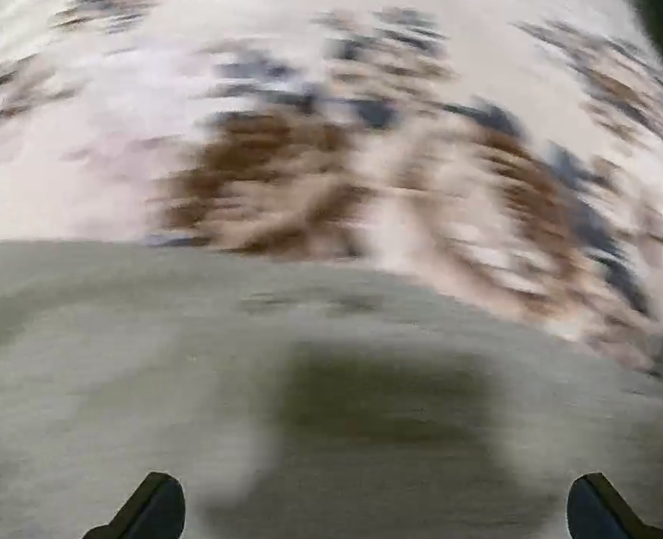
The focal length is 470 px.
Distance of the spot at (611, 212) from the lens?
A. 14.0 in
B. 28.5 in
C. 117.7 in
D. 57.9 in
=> A
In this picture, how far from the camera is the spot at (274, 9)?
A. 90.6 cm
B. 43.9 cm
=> B
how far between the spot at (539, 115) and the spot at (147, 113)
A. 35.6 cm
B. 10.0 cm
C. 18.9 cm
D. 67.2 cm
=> A
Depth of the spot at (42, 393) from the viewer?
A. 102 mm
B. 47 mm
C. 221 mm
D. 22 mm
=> C
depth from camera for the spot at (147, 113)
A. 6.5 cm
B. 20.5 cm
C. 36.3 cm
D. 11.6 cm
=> C
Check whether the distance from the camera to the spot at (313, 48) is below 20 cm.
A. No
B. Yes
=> A
